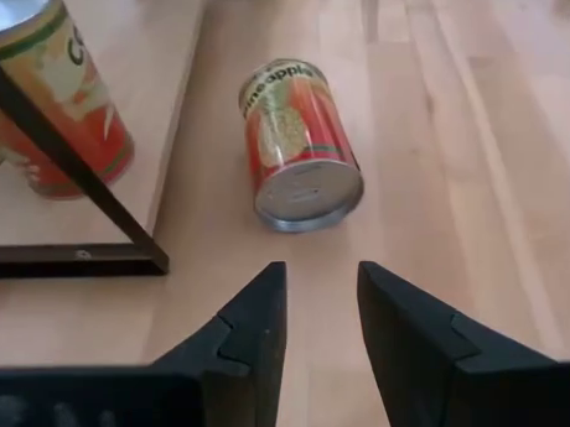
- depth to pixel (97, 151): 221 mm
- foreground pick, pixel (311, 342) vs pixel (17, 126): pixel (17, 126)
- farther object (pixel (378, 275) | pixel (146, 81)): pixel (146, 81)
